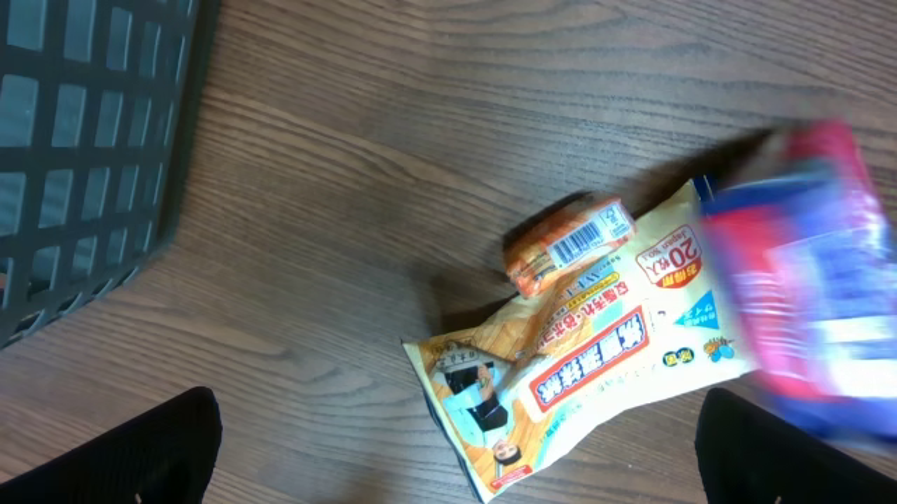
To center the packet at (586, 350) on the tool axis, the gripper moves 8 cm to the right and 10 cm down.
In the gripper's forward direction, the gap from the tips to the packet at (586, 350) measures 15 cm.
